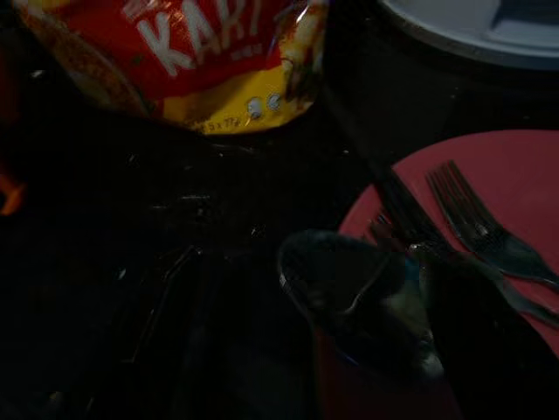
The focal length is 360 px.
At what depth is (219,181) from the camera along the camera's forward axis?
186mm

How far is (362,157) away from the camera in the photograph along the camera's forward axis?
195mm

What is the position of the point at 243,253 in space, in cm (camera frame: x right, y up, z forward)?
(-1.8, -2.1, 15.9)

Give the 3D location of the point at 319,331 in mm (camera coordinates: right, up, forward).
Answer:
(12, -40, 115)

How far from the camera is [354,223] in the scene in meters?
0.145

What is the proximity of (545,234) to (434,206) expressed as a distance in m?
0.051

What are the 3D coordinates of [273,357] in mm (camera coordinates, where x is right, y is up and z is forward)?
(-3, -56, 132)

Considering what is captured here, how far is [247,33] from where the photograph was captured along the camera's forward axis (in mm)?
176

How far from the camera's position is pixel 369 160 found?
178 mm

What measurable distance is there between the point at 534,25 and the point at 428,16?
79 millimetres

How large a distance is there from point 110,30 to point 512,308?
186mm

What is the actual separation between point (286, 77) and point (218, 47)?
0.039m

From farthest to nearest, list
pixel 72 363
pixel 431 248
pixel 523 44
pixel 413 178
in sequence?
pixel 523 44 > pixel 413 178 > pixel 72 363 > pixel 431 248

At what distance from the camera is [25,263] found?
0.155 m

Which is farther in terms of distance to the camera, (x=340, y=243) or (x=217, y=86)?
(x=217, y=86)

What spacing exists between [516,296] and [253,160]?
0.446ft

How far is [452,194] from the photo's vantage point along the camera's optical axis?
6.32 inches

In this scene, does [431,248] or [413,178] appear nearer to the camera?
[431,248]

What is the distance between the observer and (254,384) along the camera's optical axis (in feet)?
0.414

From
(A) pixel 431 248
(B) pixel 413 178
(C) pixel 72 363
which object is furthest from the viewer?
(B) pixel 413 178

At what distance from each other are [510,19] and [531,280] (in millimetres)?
221

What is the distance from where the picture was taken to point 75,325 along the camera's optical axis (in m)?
0.138

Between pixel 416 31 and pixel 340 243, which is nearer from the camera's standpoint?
pixel 340 243
